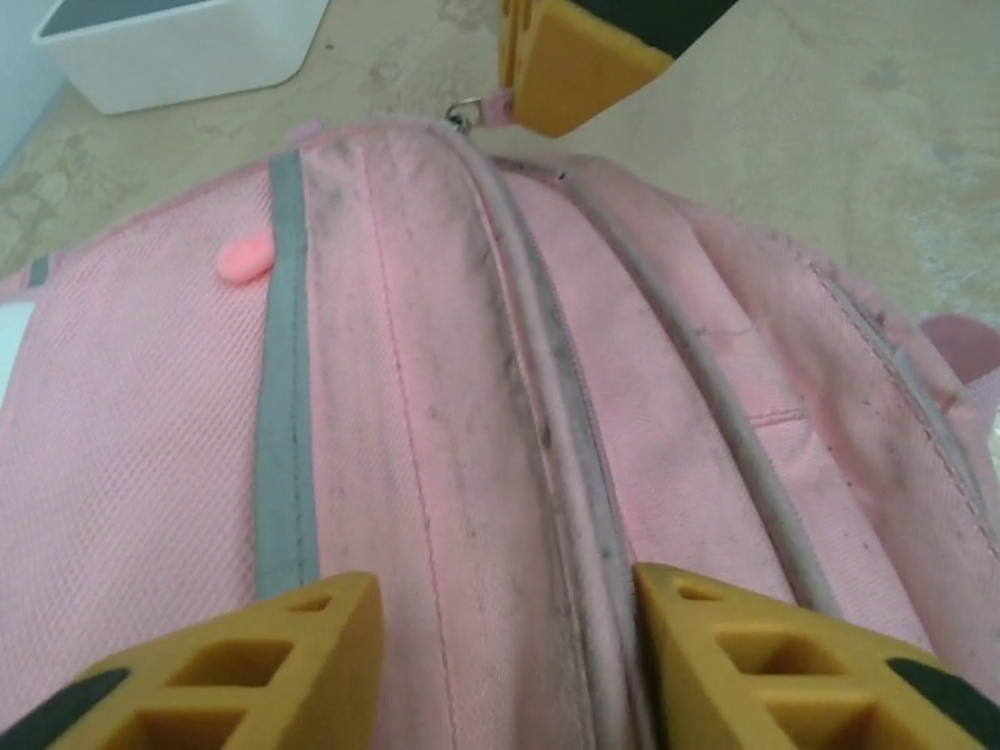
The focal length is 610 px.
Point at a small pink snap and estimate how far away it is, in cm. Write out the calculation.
Location: (244, 258)
Endpoints: (217, 271), (274, 248)
Apparent size = sqrt((274 - 217)^2 + (271 - 248)^2) = 61 px
Actual size ≈ 1.6 cm
Distance = focal length * actual size / apparent size = 610 * 1.6 / 61 = 16.0 cm
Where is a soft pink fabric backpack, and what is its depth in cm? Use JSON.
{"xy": [502, 382], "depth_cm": 11.3}
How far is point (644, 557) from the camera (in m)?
0.109
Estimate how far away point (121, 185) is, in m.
0.406
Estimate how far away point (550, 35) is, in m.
0.138
